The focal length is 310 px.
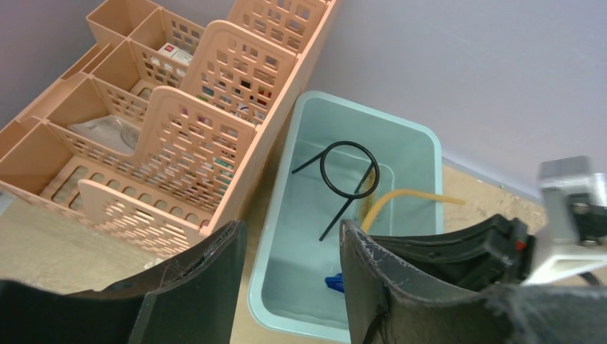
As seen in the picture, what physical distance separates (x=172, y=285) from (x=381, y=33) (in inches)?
17.22

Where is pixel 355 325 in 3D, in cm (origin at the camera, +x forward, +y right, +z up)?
(10.3, 1.6, -5.0)

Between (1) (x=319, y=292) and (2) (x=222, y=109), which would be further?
(1) (x=319, y=292)

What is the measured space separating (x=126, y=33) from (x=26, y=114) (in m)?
0.194

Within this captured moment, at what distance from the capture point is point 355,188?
1.736ft

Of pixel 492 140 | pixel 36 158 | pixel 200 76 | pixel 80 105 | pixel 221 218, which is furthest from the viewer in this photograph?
pixel 492 140

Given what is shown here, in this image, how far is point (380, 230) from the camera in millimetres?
491

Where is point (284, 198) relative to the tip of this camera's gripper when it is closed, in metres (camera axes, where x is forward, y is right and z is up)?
(0.343, -0.030, -0.013)

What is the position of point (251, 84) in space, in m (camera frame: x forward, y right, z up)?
(0.307, -0.057, 0.090)

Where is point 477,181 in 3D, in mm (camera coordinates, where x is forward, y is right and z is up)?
(619, 343, -14)

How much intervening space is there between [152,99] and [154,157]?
0.117 m

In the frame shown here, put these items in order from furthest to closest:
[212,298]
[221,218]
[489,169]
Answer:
[489,169] → [221,218] → [212,298]

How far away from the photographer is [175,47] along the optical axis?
0.512 metres

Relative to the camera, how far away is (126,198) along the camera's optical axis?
6.91 inches

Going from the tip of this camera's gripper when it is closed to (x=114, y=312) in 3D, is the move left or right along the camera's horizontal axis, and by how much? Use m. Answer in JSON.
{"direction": "left", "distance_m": 0.021}

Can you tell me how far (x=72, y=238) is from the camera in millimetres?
395

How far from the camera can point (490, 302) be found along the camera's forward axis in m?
0.034

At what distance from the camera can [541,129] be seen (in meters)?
0.498

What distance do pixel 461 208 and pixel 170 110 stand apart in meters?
0.538

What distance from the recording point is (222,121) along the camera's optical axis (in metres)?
0.223

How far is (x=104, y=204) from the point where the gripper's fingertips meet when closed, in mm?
154

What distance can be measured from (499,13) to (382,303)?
0.427 m

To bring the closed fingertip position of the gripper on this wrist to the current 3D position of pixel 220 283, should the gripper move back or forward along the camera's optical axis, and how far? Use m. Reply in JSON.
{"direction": "back", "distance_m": 0.047}

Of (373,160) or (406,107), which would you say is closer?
(373,160)

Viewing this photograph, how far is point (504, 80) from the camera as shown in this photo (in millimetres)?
439

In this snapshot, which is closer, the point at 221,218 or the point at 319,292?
the point at 221,218

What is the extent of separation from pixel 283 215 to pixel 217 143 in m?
0.242
